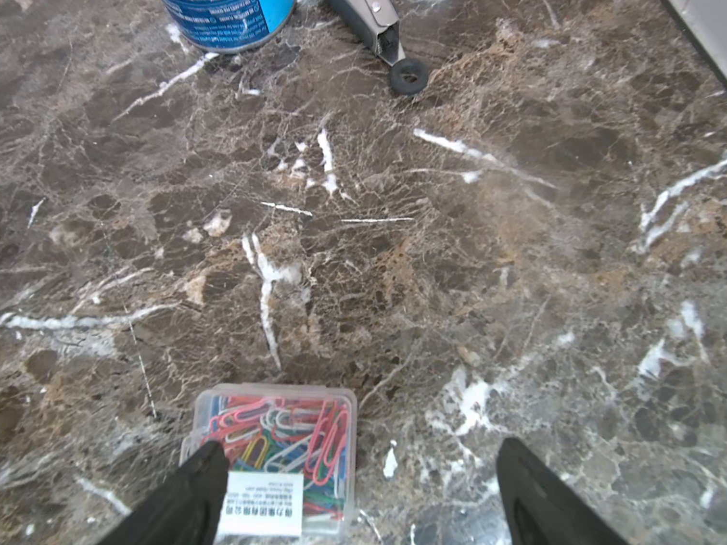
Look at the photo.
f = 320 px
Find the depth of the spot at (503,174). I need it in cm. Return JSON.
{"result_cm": 18.4}
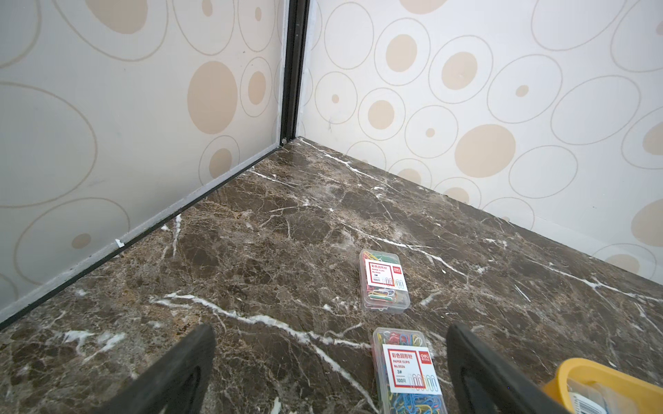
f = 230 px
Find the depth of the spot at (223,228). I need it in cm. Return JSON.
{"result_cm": 30.9}
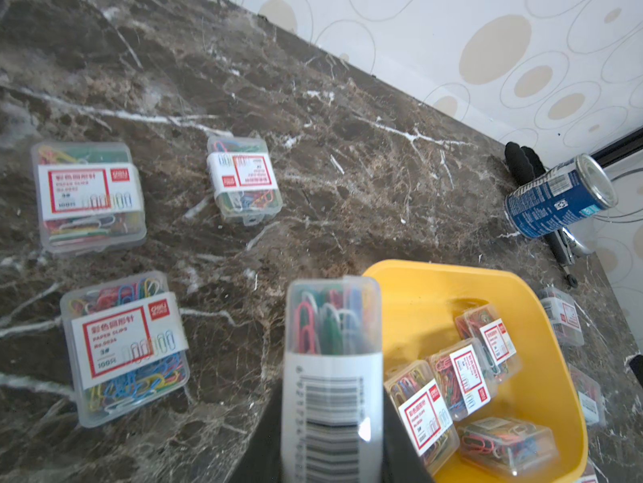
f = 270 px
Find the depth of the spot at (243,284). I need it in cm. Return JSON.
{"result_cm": 22.0}
